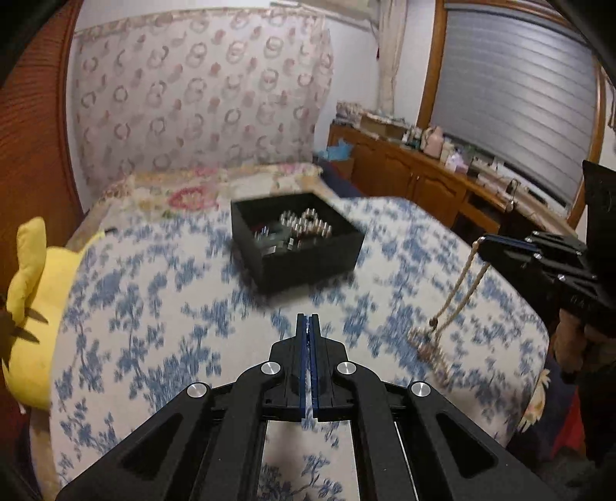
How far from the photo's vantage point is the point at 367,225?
0.41m

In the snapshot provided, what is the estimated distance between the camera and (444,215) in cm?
126.9

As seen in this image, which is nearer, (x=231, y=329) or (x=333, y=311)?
(x=231, y=329)

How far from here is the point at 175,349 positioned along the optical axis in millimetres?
184

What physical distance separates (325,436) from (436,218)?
4.888 ft

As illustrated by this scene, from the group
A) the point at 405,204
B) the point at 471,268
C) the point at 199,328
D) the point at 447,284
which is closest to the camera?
the point at 199,328

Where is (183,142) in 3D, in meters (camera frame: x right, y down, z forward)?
(-1.038, -0.996, 1.595)

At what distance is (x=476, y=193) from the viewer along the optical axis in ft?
3.43

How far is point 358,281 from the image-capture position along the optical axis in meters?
0.29

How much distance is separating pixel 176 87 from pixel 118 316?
6.452 feet

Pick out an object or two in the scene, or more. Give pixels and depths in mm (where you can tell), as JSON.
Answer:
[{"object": "bedspread", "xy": [162, 328], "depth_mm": 198}, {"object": "pearl necklace", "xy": [443, 324]}]

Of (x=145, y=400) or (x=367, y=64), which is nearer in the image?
(x=145, y=400)

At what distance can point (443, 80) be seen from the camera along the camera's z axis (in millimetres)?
1291

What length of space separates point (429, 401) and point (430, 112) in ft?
7.32

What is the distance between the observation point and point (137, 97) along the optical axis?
1.13m

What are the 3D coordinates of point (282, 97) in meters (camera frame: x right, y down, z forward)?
(-0.217, -1.440, 1.705)

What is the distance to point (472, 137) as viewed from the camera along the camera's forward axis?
128.2 centimetres

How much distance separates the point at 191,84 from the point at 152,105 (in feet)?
1.16
